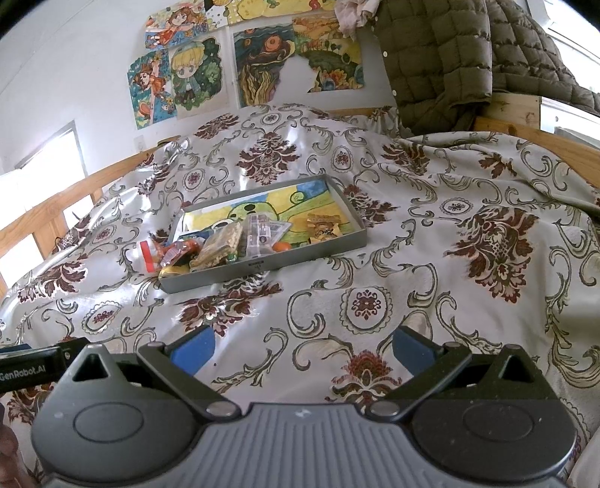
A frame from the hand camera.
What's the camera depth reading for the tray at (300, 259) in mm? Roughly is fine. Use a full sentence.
The camera sees the tray at (300, 259) at a depth of 443 mm.
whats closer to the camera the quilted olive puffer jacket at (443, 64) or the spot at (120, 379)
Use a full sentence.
Of the quilted olive puffer jacket at (443, 64) and the spot at (120, 379), the shallower in depth is the spot at (120, 379).
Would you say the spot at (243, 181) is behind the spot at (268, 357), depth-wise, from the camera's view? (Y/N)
Y
